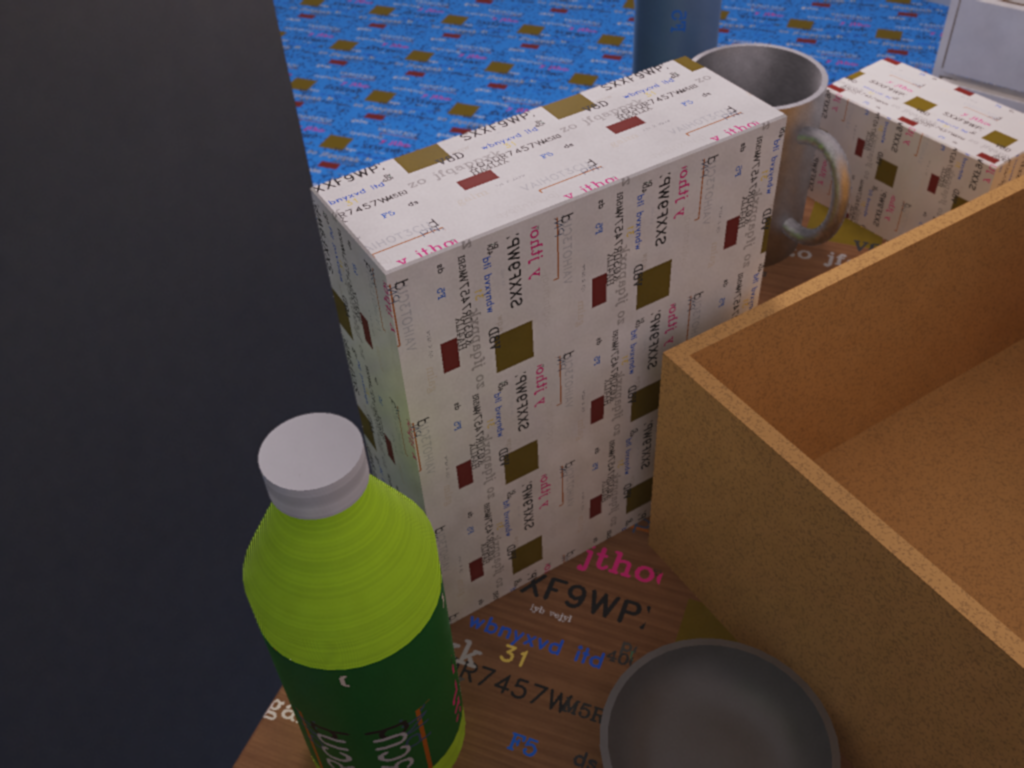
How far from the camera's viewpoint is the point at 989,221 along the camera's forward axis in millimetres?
448

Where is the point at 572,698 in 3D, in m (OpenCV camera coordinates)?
(0.025, 0.129, 0.411)

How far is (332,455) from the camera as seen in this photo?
28.7 centimetres

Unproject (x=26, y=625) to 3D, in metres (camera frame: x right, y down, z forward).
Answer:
(-0.338, 0.168, 0.699)

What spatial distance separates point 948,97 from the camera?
1.944 ft

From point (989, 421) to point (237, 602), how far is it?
70.8 cm

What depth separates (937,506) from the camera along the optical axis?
469 millimetres

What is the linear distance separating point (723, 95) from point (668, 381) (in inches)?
4.26

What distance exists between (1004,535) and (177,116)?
59.9 cm

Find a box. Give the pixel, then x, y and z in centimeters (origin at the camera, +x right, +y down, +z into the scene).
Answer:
[544,307], at (1.1, -2.7, 35.0)

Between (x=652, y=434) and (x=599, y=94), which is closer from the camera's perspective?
(x=599, y=94)

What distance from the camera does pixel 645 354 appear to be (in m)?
0.398

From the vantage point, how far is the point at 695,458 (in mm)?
393

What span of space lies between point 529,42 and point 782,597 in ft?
8.121

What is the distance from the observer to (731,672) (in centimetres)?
40.3

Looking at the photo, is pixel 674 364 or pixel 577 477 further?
pixel 577 477

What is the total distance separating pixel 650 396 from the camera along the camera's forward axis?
41.7 centimetres

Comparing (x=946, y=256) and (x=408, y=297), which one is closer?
(x=408, y=297)
